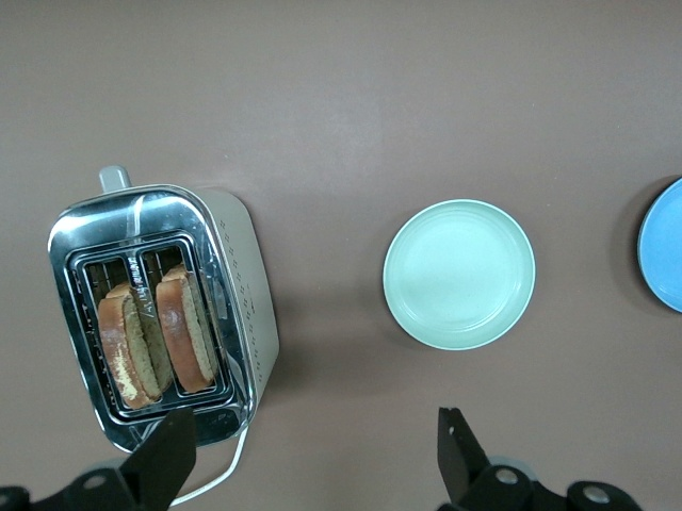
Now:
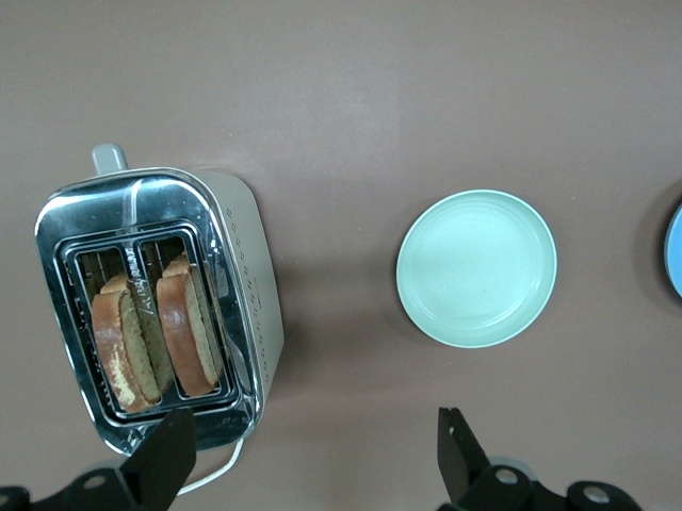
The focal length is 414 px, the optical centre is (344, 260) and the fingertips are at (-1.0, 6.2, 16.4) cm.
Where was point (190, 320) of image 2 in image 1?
[187, 319]
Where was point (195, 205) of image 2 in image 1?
[191, 217]
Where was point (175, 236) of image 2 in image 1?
[173, 246]
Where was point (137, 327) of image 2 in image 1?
[139, 329]
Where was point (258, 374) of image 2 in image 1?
[251, 371]
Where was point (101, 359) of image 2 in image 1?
[106, 357]
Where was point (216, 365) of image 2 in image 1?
[212, 364]
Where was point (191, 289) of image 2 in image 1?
[187, 292]
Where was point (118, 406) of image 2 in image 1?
[122, 404]
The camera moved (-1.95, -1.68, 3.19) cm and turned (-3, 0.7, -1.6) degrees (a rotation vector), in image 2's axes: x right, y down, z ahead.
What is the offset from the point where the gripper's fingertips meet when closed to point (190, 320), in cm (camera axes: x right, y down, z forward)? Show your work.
Match in image 1: (187, 319)
Lens distortion: small
With the camera's turn undone = (187, 319) rotated by (3, -0.7, 1.6) degrees = (181, 293)
Parallax in y = 293 - 320 = -27 px
Pixels from centre = 293 - 260 = 33 px
Depth = (focal length * move down - pixels from centre * move ahead) / parallax = (414 * (-1.68) - 33 * 3.19) / (-27) = (-695.52 - 105.27) / (-27) = -800.79 / (-27) = 29.7 cm
Right of the camera = (x - centre x) * depth / focal length = (190 - 344) * 29.7 / 414 = -11.0 cm
Down from the camera = (y - centre y) * depth / focal length = (320 - 260) * 29.7 / 414 = 4.3 cm
Offset = (right, down, depth) - fingertips = (-11.0, 4.3, 29.7) - (-1.0, 6.2, 16.4) = (-10.0, -1.9, 13.3) cm
Would the fingertips close on that exact spot? no
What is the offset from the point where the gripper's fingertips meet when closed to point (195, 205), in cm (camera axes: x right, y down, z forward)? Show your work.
Match in image 1: (191, 217)
Lens distortion: small
With the camera's turn undone = (191, 217) rotated by (3, -0.7, 1.6) degrees = (186, 190)
Parallax in y = 190 - 205 = -15 px
Pixels from centre = 190 - 260 = -70 px
Depth = (focal length * move down - pixels from centre * move ahead) / parallax = (414 * (-1.68) - (-70) * 3.19) / (-15) = (-695.52 - (-223.3)) / (-15) = -472.22 / (-15) = 31.5 cm
Right of the camera = (x - centre x) * depth / focal length = (195 - 344) * 31.5 / 414 = -11.3 cm
Down from the camera = (y - centre y) * depth / focal length = (205 - 260) * 31.5 / 414 = -4.2 cm
Offset = (right, down, depth) - fingertips = (-11.3, -4.2, 31.5) - (-1.0, 6.2, 16.4) = (-10.3, -10.4, 15.1) cm
Would the fingertips close on that exact spot? no
